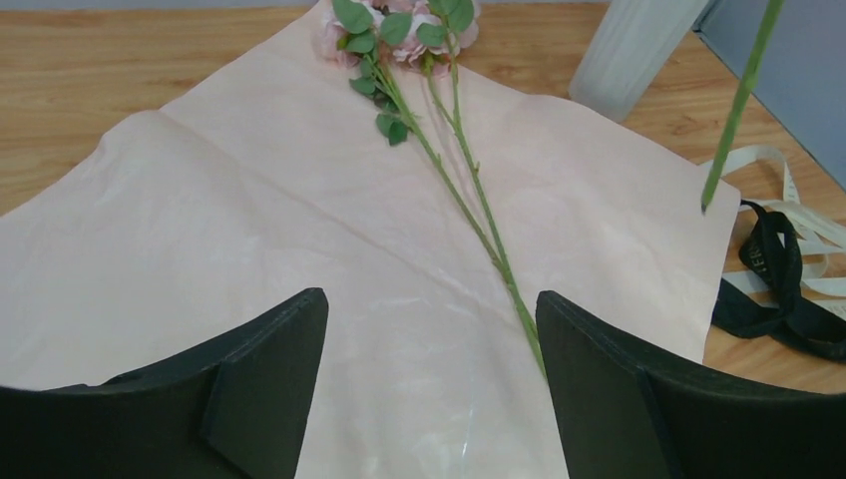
Question: Getting the paper located at <241, 199> to the black ribbon located at <800, 323> means moving it which way on screen, right or left?
1) right
2) left
Answer: 1) right

Question: Hey, if I nudge the gripper 410 mm forward, are the fingertips going to end up short of the paper located at <241, 199>?
1) No
2) Yes
Answer: 1) No

Question: In the frame, which way do you look from the black ribbon located at <800, 323> to find the paper located at <241, 199>: down or up?
1) up
2) down
Answer: 1) up

Question: If we drive the gripper forward 200 mm, do the fingertips go past the point where they'd be even with the black ribbon located at <800, 323>?
1) Yes
2) No
Answer: 1) Yes

